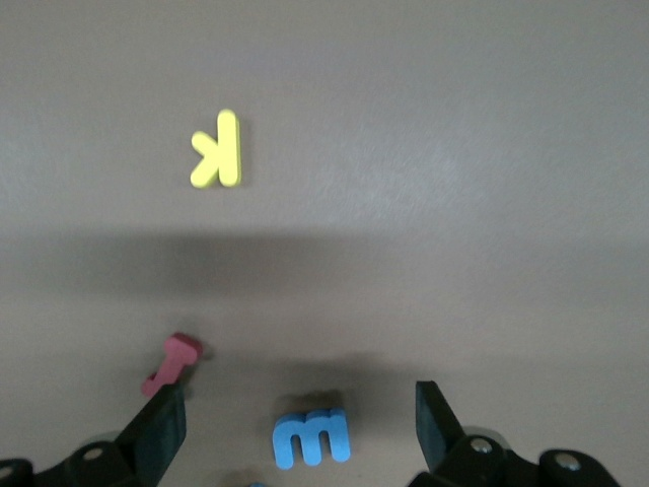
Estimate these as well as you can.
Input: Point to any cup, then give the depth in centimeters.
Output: cup not found
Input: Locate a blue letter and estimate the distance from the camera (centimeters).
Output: (x=312, y=439), 18.8 cm
